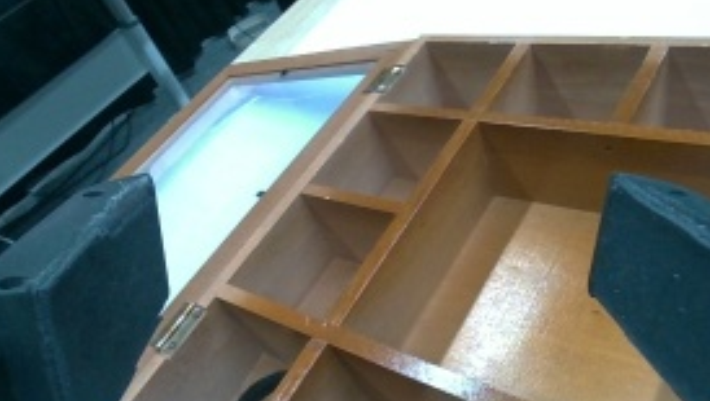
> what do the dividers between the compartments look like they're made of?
they look like they're made of varnished wood.
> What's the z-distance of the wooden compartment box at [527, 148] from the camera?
261 millimetres
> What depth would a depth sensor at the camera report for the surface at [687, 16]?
364 millimetres
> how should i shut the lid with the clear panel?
gently, by its frame
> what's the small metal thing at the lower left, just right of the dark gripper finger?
a hinge
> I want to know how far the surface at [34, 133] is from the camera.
1672 millimetres
